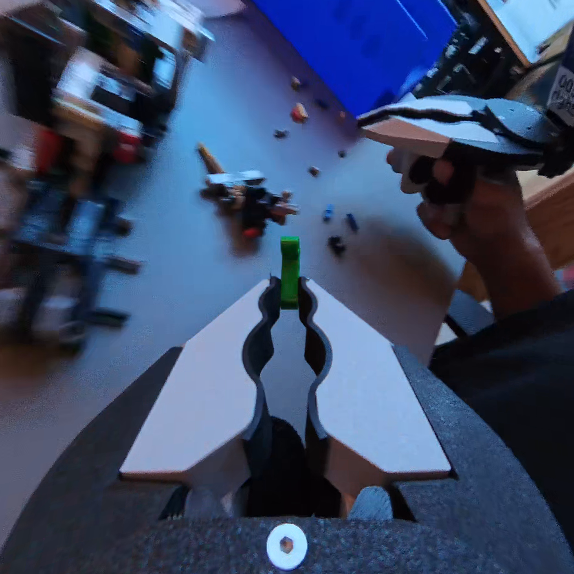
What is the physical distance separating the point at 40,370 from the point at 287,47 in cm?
42.0

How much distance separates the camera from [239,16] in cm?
37.4

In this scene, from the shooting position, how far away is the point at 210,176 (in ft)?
0.75

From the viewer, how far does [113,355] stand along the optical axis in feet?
0.51

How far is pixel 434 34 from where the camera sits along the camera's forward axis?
49.4cm

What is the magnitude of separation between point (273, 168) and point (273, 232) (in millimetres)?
67

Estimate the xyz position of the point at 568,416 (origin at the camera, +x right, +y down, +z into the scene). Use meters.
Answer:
(0.183, 0.086, 0.203)

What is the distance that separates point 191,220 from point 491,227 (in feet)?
0.86

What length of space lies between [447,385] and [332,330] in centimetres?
23.8

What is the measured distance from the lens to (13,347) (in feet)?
0.45

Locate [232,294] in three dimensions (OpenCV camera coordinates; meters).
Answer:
(-0.034, 0.007, 0.208)

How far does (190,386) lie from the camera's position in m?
0.08

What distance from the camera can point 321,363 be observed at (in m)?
0.10

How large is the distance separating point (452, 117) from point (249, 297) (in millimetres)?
259

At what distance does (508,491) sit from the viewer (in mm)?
56

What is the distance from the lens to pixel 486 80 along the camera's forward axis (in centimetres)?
272.9

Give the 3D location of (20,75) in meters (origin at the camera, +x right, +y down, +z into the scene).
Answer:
(-0.103, -0.080, 0.138)
